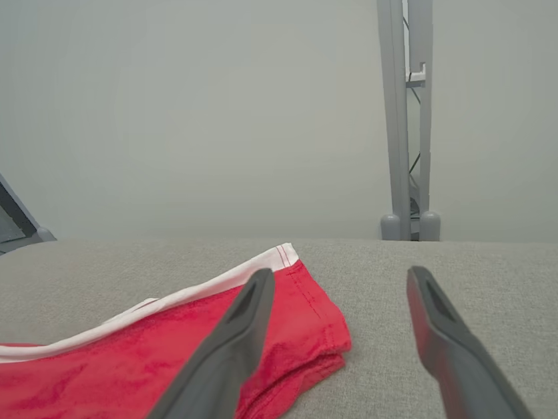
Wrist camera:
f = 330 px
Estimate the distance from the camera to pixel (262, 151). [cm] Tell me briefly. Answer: Looks like 66.0cm.
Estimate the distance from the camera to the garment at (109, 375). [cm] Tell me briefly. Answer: Looks like 24.2cm.
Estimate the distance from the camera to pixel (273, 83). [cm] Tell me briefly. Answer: Looks like 59.0cm.
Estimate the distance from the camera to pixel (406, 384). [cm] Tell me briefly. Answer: Looks like 19.5cm.
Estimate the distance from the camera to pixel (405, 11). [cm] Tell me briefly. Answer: Looks like 47.4cm.
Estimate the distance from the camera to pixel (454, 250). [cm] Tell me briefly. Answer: Looks like 32.2cm.
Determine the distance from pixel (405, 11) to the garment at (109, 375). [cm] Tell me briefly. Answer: About 55.1cm.
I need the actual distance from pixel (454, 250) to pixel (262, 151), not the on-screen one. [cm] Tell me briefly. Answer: About 42.8cm.
